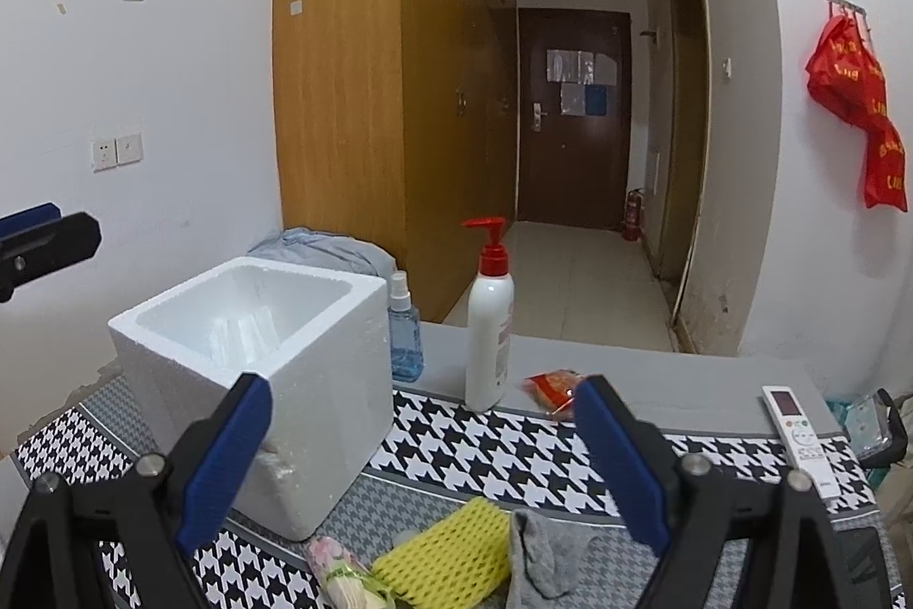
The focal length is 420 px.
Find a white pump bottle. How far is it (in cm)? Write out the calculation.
Pixel: (489, 338)
Edge pixels: (467, 314), (512, 314)
Size in pixels = 512 − 467 = 45 px
Actual size ≈ 4.4 cm
Distance = focal length × actual size ÷ size in pixels = 420 × 4.4 ÷ 45 = 41.1 cm
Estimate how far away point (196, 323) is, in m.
0.34
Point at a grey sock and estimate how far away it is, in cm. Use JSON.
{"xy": [533, 582], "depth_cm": 20.3}
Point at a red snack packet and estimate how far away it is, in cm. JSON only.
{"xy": [554, 386], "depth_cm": 41.5}
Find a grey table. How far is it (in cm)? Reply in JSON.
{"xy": [659, 386], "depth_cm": 42.2}
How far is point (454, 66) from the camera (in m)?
1.83
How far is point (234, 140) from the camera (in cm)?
139.7
